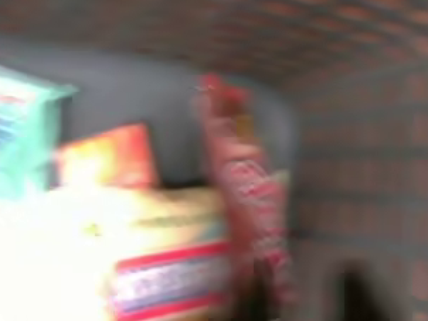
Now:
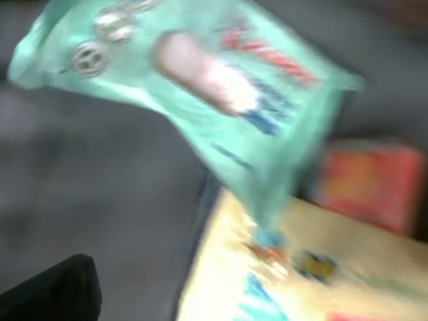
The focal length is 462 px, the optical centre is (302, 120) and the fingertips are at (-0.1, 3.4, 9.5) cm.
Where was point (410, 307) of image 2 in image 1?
[174, 234]
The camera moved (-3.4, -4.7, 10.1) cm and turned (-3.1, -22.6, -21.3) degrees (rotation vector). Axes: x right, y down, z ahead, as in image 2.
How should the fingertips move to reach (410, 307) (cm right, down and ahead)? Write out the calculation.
Same point in image 1: (174, 234)
Lens distortion: small
With the camera's turn undone = (174, 234) rotated by (3.1, 22.6, 21.3) degrees = (330, 185)
Shift in y = 185 - 307 = -122 px
Pixels from centre = 185 - 120 = 65 px
Depth = (focal length * move down - pixels from centre * move ahead) / shift = (462 * (-4.7) - 65 * 10.1) / (-122) = (-2171.4 - 656.5) / (-122) = -2827.9 / (-122) = 23.2 cm
Right of the camera = (x - centre x) * depth / focal length = (410 - 302) * 23.2 / 462 = 5.4 cm
Down from the camera = (y - centre y) * depth / focal length = (307 - 120) * 23.2 / 462 = 9.4 cm
Offset = (right, down, depth) - fingertips = (5.4, 9.4, 23.2) - (-0.1, 3.4, 9.5) = (5.5, 6.0, 13.7) cm
Would closing now pinch that exact spot? no
